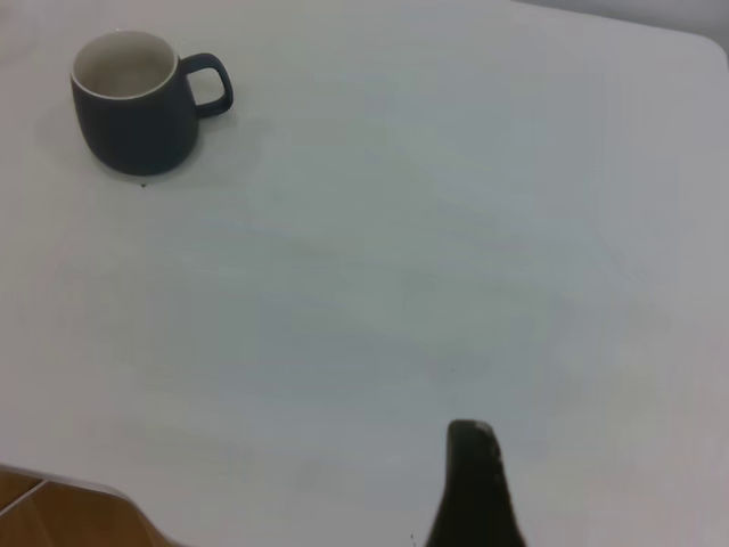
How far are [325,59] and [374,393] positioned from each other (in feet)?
1.134

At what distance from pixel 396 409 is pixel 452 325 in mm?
82

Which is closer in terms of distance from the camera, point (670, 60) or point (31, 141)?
point (31, 141)

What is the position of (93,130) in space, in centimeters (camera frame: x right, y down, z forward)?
(-20.7, -11.7, 54.7)

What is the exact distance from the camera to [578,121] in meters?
0.647

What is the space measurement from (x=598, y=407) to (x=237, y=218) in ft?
1.032

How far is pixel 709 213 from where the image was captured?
598 millimetres

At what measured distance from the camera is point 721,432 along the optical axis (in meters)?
0.496

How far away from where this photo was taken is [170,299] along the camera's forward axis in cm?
52.8

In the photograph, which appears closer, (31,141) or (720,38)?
(31,141)

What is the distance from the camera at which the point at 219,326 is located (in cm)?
51.8

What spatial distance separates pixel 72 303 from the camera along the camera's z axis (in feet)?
1.711

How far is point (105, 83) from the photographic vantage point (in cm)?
56.3

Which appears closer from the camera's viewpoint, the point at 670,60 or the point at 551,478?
the point at 551,478

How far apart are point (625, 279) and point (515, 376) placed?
131 mm

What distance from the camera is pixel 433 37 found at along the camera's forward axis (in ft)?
2.288

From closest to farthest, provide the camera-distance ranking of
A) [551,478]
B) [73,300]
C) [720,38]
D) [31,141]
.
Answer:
[551,478]
[73,300]
[31,141]
[720,38]

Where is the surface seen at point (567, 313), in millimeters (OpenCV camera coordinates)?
(162, 27, 540)

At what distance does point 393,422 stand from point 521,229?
7.99 inches

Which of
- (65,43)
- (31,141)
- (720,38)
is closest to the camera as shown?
(31,141)

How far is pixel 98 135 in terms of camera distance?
54.9 centimetres

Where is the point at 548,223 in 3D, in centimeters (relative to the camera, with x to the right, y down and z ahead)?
(16.0, -4.7, 58.4)

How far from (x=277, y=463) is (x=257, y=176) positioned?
250 mm
